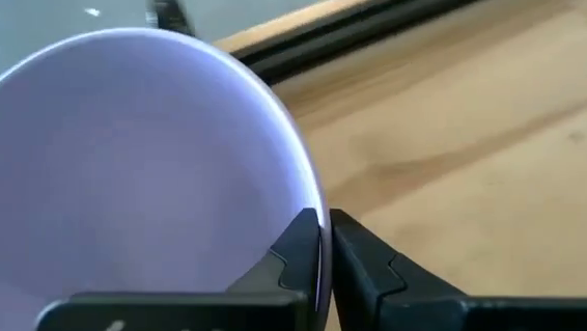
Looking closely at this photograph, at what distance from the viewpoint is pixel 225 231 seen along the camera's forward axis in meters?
0.13

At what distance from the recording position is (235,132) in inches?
4.74

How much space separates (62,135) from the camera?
13.0 centimetres

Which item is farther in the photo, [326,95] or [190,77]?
[326,95]

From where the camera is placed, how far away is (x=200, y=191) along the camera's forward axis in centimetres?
13.3

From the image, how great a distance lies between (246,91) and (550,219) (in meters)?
0.19

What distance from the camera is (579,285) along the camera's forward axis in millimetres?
176

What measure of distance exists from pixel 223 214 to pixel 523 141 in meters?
0.18

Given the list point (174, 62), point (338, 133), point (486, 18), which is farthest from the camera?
point (486, 18)

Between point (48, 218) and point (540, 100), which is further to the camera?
point (540, 100)

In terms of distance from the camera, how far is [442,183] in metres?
0.19

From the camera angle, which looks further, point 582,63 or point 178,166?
point 582,63

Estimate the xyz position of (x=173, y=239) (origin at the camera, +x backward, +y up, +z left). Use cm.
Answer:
(-13.4, -2.9, 4.8)

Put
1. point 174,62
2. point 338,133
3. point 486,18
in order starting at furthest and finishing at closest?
1. point 486,18
2. point 338,133
3. point 174,62

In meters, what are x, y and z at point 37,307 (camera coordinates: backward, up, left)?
(-0.126, -0.054, 0.097)

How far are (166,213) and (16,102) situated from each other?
6.6 cm

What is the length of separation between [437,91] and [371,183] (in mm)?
74

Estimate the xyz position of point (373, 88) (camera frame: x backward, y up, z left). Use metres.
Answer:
(-0.212, 0.048, -0.051)

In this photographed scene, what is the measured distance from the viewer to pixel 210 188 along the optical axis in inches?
5.18

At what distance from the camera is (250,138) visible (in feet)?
0.39

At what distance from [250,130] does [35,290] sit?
103 mm

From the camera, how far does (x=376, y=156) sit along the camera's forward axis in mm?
200

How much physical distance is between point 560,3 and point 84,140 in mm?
298
